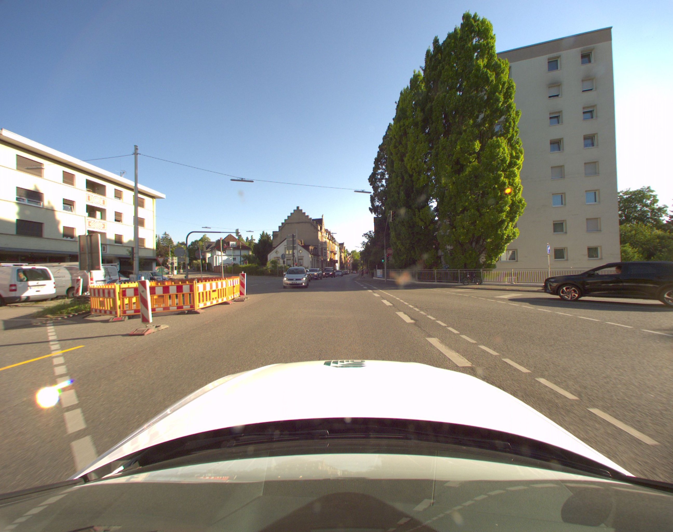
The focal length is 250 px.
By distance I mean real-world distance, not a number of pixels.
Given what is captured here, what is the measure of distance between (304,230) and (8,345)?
232 feet

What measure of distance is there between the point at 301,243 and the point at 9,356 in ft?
207

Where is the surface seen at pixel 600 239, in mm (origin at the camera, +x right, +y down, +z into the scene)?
(25247, -2405, 24555)

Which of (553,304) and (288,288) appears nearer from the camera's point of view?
(553,304)

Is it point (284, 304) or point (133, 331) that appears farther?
point (284, 304)

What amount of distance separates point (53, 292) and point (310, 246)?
53046mm

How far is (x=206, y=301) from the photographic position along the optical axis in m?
9.36

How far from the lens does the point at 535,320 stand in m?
6.48

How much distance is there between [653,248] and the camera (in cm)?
5017

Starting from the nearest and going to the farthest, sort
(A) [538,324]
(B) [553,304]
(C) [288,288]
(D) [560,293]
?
(A) [538,324], (B) [553,304], (D) [560,293], (C) [288,288]

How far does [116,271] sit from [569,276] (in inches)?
932

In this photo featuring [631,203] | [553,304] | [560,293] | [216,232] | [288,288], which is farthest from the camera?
[631,203]

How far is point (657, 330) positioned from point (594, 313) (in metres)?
2.16

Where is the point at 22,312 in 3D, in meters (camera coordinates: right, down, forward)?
(-12.47, 1.85, 9.85)

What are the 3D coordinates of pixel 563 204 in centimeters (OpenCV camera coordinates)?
(2266, -603, 2565)

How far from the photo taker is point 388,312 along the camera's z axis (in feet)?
26.5

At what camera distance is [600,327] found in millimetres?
5708

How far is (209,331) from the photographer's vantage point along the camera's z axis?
19.9 feet

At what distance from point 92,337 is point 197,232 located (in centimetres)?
2117

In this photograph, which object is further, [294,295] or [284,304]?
[294,295]

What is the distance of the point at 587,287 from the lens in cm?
1030

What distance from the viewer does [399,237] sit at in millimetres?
26328

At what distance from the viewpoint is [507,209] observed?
18.4 m
